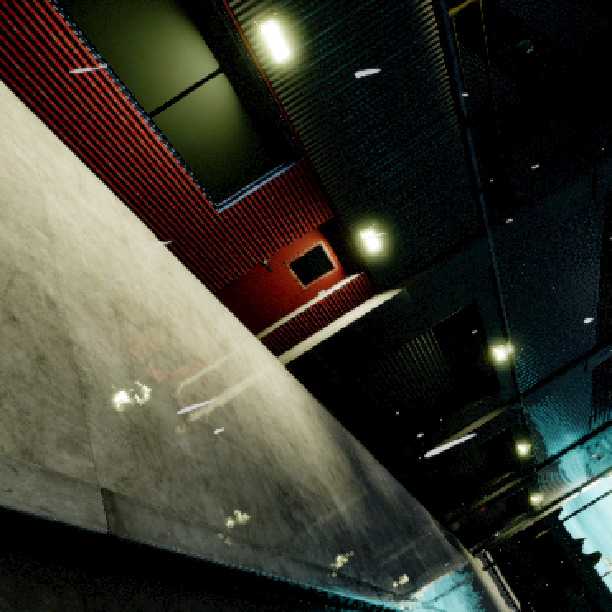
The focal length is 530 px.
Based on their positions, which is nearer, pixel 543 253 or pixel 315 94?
pixel 315 94

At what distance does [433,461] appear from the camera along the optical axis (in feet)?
55.2

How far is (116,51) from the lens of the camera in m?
6.94

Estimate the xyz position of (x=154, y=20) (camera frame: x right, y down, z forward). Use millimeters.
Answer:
(-1597, -3090, 6870)

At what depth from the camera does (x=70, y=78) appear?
685 centimetres

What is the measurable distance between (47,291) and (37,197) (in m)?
1.38

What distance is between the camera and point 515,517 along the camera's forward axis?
2726 cm

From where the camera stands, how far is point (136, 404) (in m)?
4.32

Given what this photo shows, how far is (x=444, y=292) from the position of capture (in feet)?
36.8

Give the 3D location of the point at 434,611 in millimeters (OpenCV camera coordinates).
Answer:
(2473, 5941, 9232)

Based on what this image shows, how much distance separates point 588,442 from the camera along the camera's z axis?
72.3 ft

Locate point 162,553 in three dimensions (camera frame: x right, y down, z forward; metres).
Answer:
(-0.91, 1.59, 3.34)

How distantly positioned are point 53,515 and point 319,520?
440 centimetres

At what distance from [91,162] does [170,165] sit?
3.06 feet

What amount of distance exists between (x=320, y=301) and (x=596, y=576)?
74.3 meters

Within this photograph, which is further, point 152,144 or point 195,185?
point 195,185

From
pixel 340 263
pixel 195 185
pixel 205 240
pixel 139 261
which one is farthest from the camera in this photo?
pixel 340 263

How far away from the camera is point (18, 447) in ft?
9.55

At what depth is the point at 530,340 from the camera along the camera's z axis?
47.0 ft

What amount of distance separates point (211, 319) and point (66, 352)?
4.16 meters

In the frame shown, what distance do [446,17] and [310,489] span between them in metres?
6.56

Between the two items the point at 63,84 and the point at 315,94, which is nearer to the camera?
the point at 63,84

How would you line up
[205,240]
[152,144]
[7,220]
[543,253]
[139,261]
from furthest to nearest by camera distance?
[543,253], [205,240], [152,144], [139,261], [7,220]
